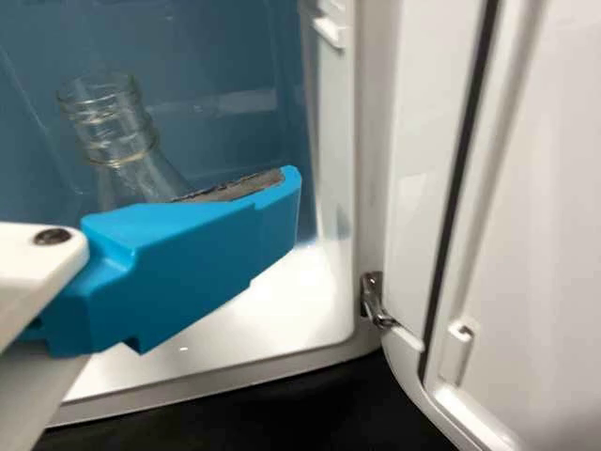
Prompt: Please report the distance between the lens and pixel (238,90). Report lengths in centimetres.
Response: About 33.2 cm from the camera.

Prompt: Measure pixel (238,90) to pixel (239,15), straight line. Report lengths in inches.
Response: I get 2.1 in.

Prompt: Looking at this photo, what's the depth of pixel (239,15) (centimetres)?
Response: Maybe 29.9 cm.

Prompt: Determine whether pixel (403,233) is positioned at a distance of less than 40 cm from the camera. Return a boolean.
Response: true

